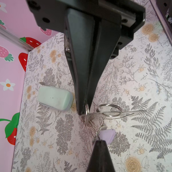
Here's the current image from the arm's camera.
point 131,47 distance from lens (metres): 0.315
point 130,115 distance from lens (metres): 0.256
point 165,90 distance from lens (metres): 0.226
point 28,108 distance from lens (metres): 0.530
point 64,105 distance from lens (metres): 0.352
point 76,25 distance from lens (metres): 0.074
